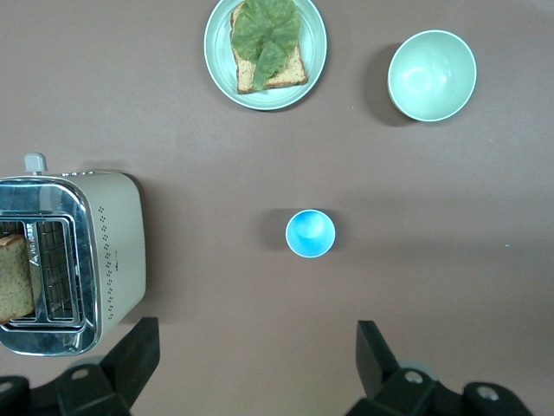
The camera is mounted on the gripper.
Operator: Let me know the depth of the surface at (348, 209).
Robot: approx. 23.7 in
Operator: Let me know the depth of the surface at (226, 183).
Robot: approx. 23.6 in
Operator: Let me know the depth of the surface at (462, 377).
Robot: approx. 25.7 in
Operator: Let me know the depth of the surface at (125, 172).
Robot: approx. 23.6 in
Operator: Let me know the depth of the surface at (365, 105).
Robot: approx. 22.5 in
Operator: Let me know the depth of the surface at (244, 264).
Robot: approx. 24.6 in
